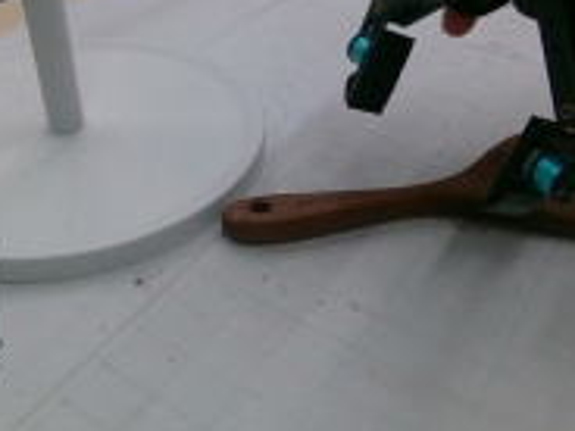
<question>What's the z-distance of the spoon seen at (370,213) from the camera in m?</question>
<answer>0.317 meters</answer>
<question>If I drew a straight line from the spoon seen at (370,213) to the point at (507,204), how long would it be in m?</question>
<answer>0.067 meters</answer>
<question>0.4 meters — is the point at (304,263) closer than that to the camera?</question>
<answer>yes</answer>
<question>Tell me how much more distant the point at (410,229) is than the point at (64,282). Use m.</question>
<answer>0.043 meters</answer>
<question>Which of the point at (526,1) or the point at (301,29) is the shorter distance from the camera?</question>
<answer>the point at (526,1)</answer>
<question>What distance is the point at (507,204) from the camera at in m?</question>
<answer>0.270 meters</answer>
